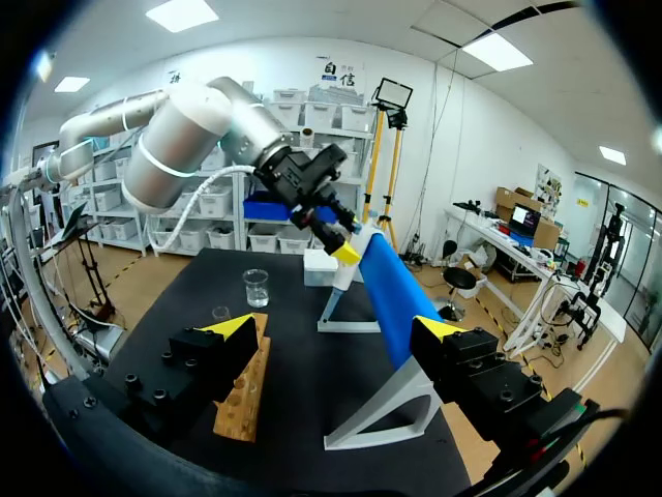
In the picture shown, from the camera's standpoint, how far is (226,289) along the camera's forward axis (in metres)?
0.579

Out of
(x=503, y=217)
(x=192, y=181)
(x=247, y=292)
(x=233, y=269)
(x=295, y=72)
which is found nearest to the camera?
(x=247, y=292)

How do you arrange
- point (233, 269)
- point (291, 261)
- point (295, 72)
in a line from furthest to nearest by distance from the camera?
1. point (295, 72)
2. point (291, 261)
3. point (233, 269)

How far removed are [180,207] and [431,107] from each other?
3012mm

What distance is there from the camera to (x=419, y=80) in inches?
76.90

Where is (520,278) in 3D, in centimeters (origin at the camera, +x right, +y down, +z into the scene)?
(273.7, 53.4, 232.6)

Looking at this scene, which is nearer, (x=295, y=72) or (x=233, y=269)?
(x=233, y=269)

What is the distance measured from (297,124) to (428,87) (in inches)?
67.55

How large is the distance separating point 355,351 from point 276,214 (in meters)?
1.607

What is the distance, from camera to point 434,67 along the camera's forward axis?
73.90 inches

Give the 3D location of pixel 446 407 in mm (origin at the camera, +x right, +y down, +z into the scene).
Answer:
(633, 945, 856)

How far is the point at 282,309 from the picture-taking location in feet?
1.775

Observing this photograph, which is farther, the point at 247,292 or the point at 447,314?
the point at 447,314

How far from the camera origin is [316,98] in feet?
6.499

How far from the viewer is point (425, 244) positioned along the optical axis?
276.7 centimetres

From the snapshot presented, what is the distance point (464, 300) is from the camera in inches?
75.78

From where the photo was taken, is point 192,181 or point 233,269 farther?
point 192,181

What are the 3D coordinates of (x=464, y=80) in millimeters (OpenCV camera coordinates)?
(1745, -2176, 1940)

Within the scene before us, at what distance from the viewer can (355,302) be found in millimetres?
596

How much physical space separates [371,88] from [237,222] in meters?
2.029

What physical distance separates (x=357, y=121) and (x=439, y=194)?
1.491 metres

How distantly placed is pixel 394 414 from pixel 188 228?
2.512m

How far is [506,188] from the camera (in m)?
2.317
